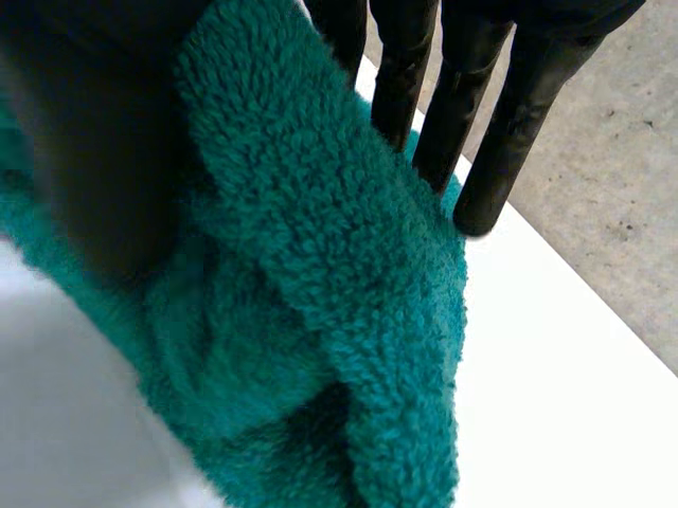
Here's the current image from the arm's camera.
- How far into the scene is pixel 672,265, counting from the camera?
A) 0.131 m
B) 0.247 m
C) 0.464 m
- C)
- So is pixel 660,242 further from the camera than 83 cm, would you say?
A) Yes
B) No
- B)
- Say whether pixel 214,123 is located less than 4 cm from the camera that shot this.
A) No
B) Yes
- A)
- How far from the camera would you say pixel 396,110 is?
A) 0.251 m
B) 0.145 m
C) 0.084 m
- B)
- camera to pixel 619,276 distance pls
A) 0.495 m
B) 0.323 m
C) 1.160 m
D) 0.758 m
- A)
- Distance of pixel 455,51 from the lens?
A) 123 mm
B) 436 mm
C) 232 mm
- A)
